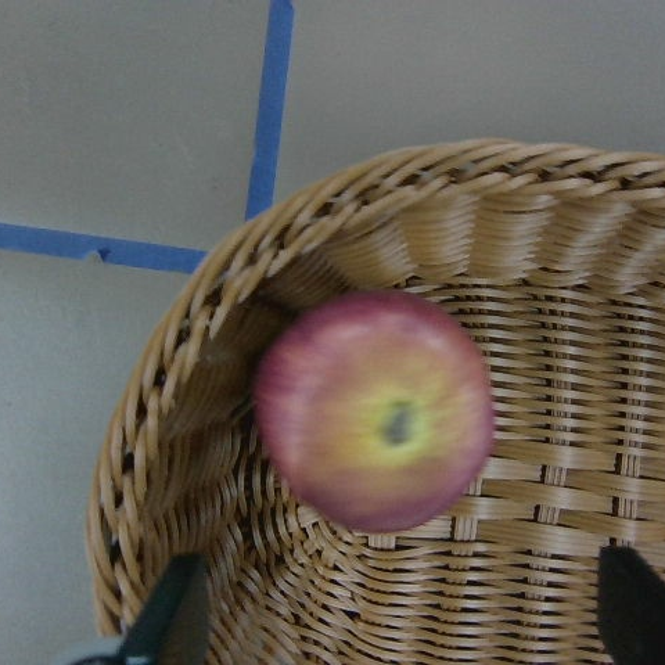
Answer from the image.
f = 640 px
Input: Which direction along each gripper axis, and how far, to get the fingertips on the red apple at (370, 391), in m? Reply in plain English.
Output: Using the gripper's own axes, the move from the fingertips to the red apple at (370, 391) is 0.006 metres to the left, 0.038 metres up and 0.034 metres forward.
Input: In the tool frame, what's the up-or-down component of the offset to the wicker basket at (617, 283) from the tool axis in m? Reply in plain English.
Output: The up/down move of the end effector in its own frame that lines it up with the wicker basket at (617, 283) is 0.068 metres up.
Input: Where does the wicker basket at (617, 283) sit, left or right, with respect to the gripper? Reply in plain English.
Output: For alignment with the wicker basket at (617, 283), the direction of travel is right.
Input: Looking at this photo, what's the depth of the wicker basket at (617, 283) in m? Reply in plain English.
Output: The distance from the camera to the wicker basket at (617, 283) is 0.244 metres.
